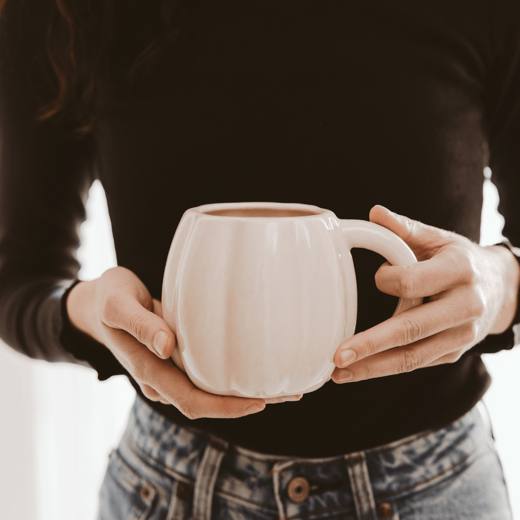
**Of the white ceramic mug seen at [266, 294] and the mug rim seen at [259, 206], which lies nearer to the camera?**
The white ceramic mug.

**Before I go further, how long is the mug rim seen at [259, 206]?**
9.4 centimetres.

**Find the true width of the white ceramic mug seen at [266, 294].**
14.2 centimetres.

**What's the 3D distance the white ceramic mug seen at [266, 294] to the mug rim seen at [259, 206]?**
8.5 centimetres.

